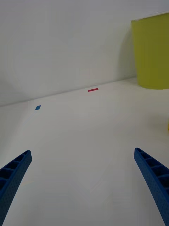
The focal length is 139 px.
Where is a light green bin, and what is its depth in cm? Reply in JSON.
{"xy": [152, 53], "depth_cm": 43.4}
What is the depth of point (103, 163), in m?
0.278
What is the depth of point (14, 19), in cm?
47.8
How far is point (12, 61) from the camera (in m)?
0.555
